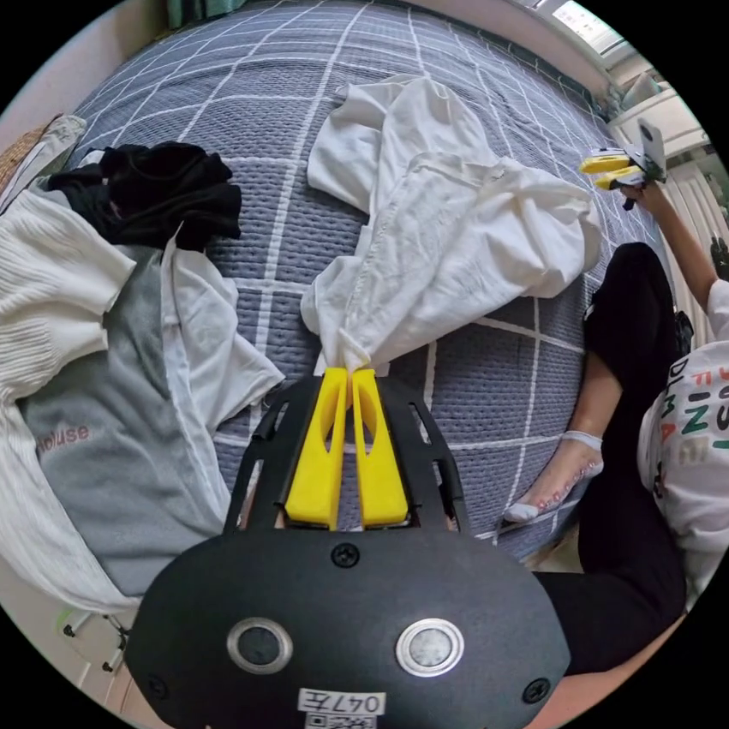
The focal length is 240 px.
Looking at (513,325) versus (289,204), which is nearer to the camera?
(289,204)

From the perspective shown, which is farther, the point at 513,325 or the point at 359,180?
the point at 513,325

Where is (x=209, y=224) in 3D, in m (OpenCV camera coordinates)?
(-0.138, -0.129, 0.168)

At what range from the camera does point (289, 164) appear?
23.0 cm

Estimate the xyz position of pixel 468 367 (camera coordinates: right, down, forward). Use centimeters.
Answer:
(13.4, 0.3, 29.6)

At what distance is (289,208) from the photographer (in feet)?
0.774

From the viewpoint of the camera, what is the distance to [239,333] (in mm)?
226

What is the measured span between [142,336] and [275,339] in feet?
0.431

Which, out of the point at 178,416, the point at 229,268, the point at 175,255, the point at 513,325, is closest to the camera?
the point at 175,255

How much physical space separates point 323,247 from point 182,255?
0.482 feet

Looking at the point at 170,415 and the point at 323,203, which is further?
the point at 323,203

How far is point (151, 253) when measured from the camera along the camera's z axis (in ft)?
0.456

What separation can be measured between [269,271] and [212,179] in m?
0.122

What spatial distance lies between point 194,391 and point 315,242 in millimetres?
204

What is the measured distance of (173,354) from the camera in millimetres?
191

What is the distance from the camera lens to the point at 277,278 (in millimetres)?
235

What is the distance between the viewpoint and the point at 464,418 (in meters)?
0.297

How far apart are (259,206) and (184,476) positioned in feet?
1.014

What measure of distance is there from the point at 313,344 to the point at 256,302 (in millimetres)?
76

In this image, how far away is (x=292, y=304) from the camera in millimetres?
241

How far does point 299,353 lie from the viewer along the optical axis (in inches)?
9.62

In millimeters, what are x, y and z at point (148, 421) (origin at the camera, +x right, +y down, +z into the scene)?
(-203, 54, 166)

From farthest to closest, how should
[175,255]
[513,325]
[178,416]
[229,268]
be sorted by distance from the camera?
[513,325], [229,268], [178,416], [175,255]
